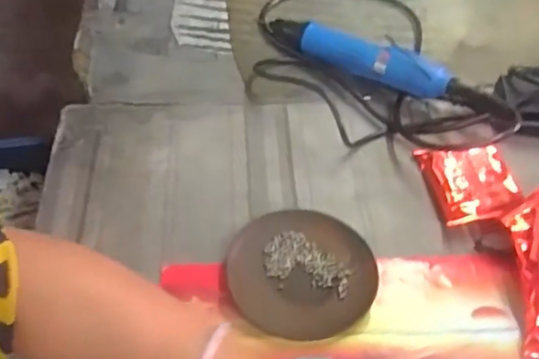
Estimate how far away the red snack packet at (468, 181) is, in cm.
53.7
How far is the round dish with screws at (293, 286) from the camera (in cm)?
46.8
